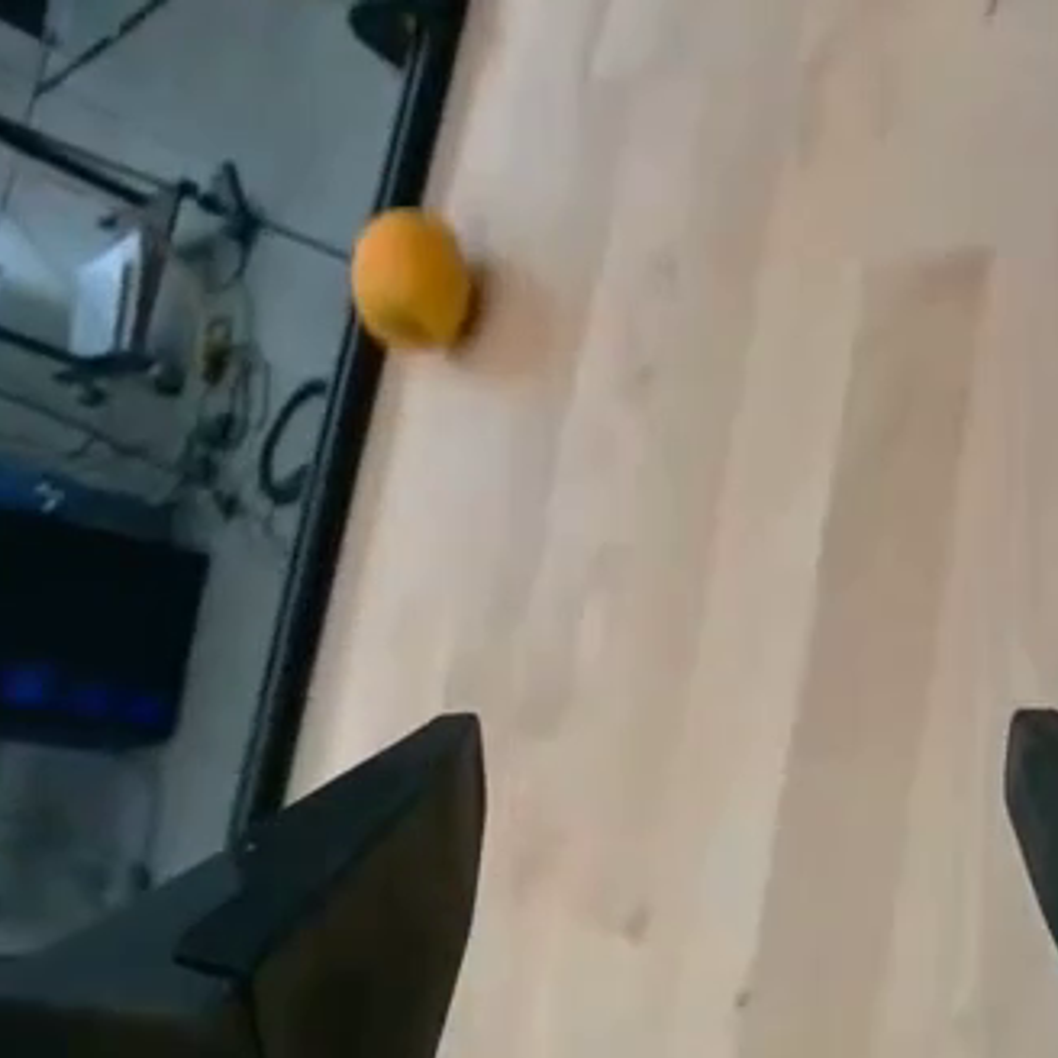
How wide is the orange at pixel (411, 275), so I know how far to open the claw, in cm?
About 5.6 cm, judging by the image.
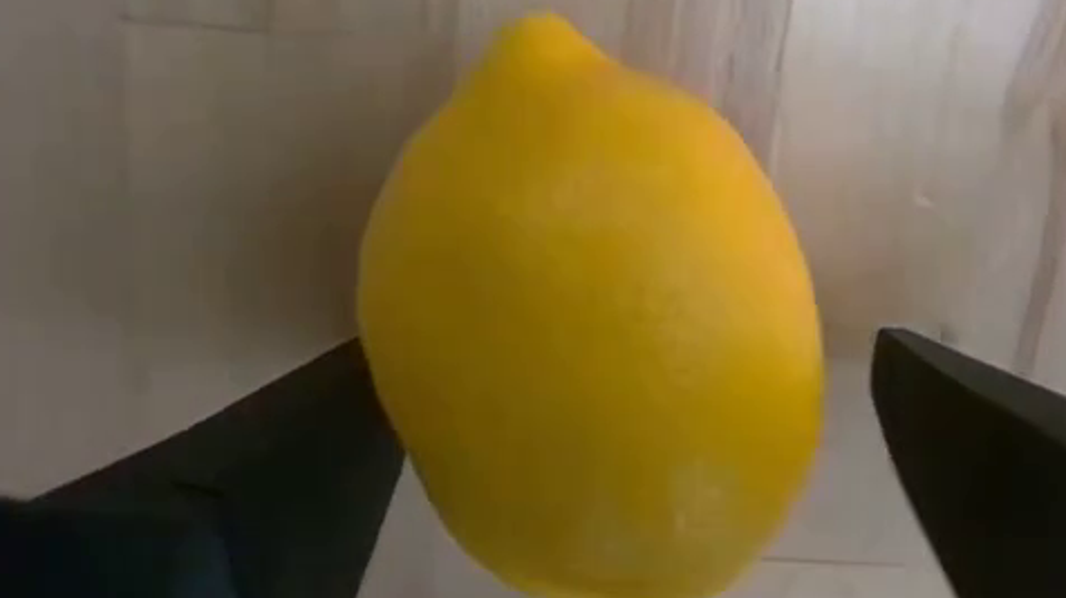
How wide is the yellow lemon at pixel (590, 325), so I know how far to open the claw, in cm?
About 5.2 cm, judging by the image.
